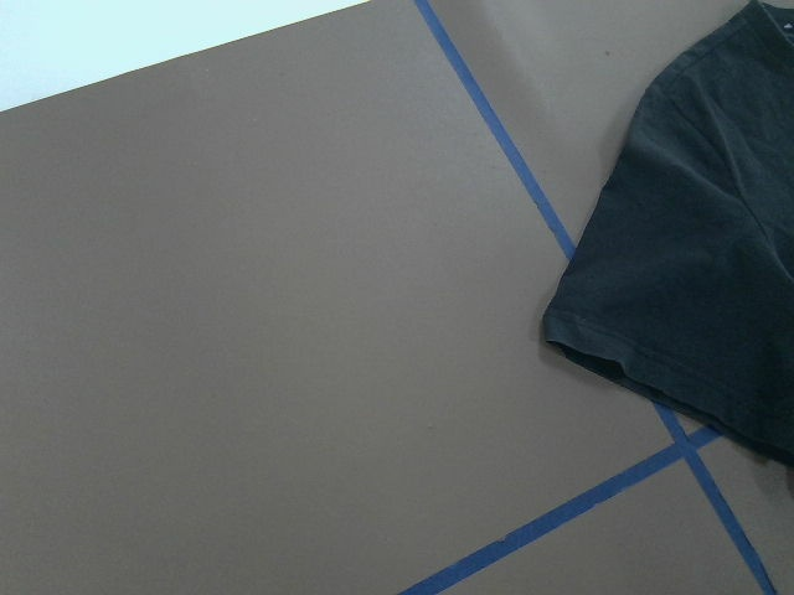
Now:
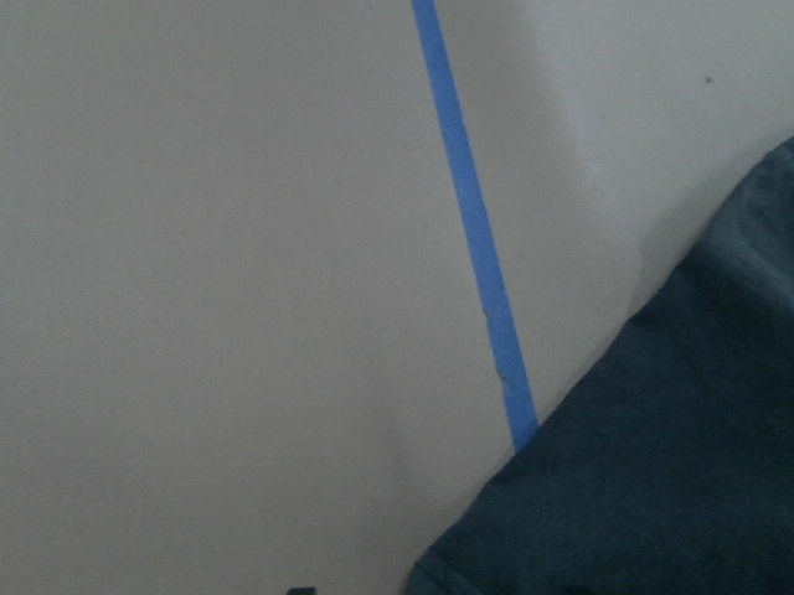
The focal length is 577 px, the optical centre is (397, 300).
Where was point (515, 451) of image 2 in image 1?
[569, 261]
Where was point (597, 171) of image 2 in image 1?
[566, 118]
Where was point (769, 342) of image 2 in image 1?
[667, 182]
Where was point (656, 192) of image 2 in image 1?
[598, 122]
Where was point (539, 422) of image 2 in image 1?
[575, 245]
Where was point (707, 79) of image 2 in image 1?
[606, 53]
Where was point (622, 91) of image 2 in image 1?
[566, 71]
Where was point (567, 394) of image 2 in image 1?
[585, 229]
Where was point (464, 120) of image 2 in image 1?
[493, 107]
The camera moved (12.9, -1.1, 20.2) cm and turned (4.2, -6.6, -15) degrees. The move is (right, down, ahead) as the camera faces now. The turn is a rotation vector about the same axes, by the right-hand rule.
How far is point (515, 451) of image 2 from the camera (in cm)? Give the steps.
In image 1: (569, 261)
Lens distortion: small
With the camera's turn undone = (569, 261) rotated by (-4.2, 6.6, 15) degrees = (643, 359)
Disparity in x = 643 − 515 = 128 px
Pixels from centre = 643 − 397 = 246 px
Depth = (focal length × move right − pixels from centre × move ahead) ÷ disparity = (577 × 12.9 − 246 × 20.2) ÷ 128 = (7443.3 − 4969.2) ÷ 128 = 2474.1 ÷ 128 = 19.3 cm
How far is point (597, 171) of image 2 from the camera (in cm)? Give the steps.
In image 1: (566, 118)
Lens distortion: small
With the camera's turn undone = (566, 118) rotated by (-4.2, 6.6, 15) degrees = (674, 216)
Disparity in x = 674 − 597 = 77 px
Pixels from centre = 674 − 397 = 277 px
Depth = (focal length × move right − pixels from centre × move ahead) ÷ disparity = (577 × 12.9 − 277 × 20.2) ÷ 77 = (7443.3 − 5595.4) ÷ 77 = 1847.9 ÷ 77 = 24.0 cm
